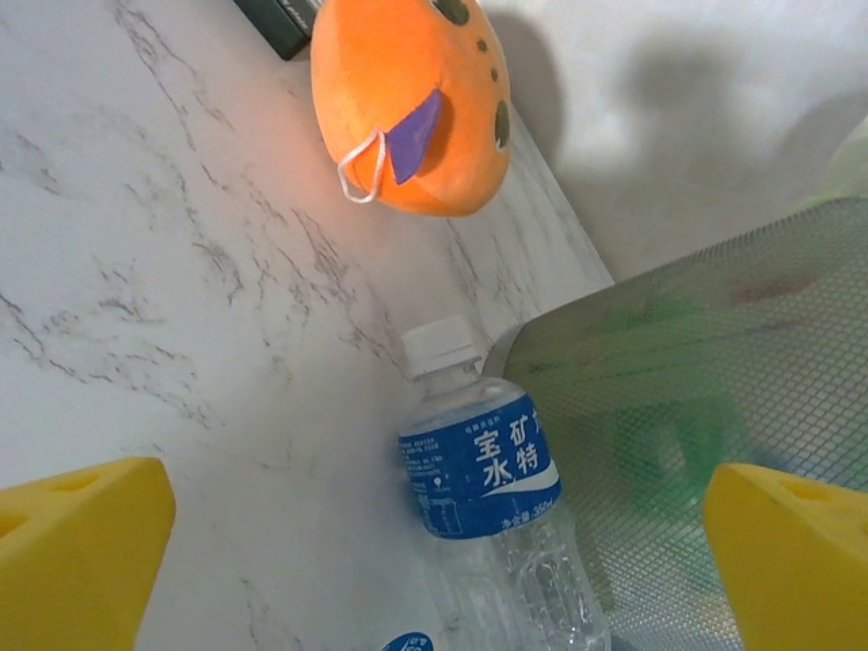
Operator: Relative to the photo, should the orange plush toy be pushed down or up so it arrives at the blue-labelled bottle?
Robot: down
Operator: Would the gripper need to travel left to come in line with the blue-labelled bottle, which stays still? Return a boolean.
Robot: false
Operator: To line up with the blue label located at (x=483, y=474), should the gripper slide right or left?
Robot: right
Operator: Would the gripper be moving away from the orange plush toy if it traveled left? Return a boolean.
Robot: false
